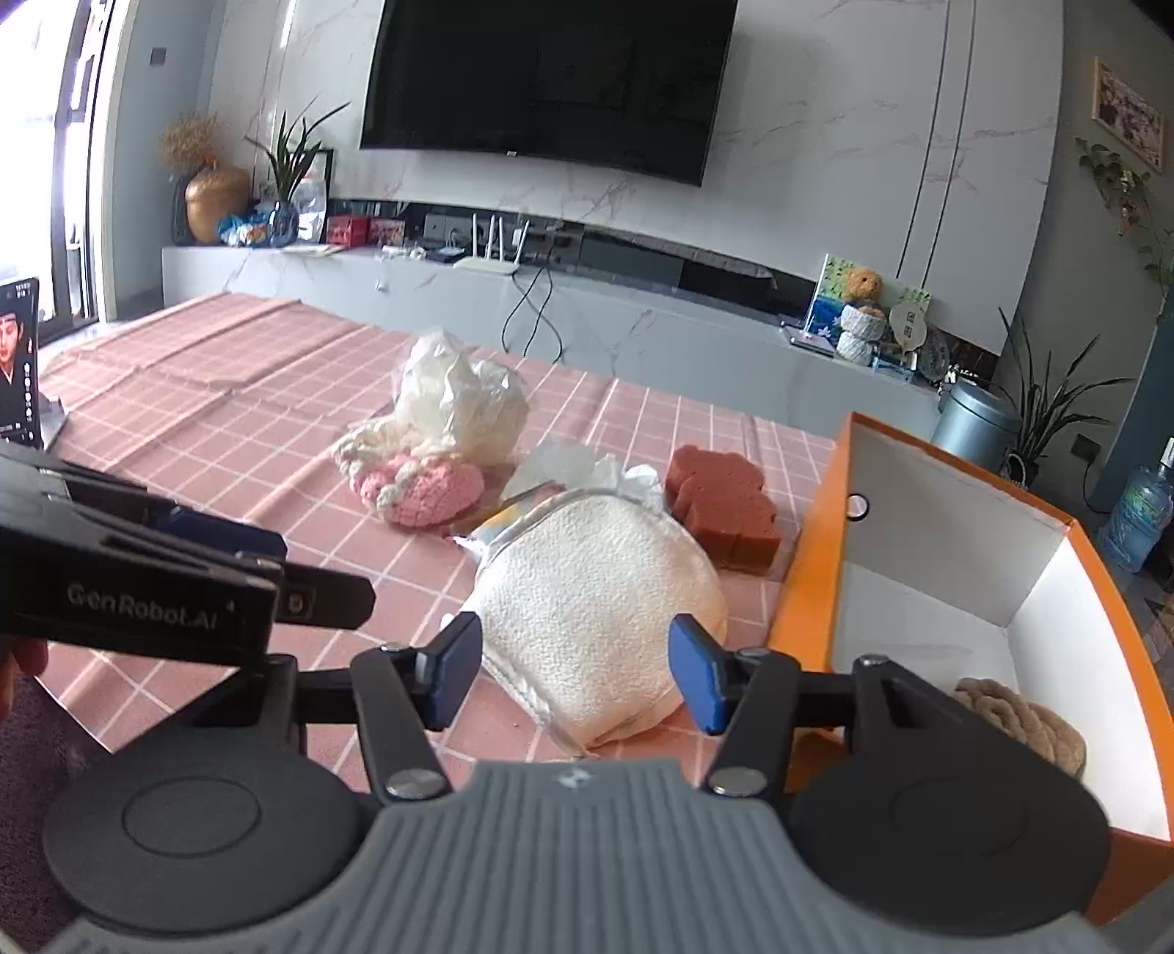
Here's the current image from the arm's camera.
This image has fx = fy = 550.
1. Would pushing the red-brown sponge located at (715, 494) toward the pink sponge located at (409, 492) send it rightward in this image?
no
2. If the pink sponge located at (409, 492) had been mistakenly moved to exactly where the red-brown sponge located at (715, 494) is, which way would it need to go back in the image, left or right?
left
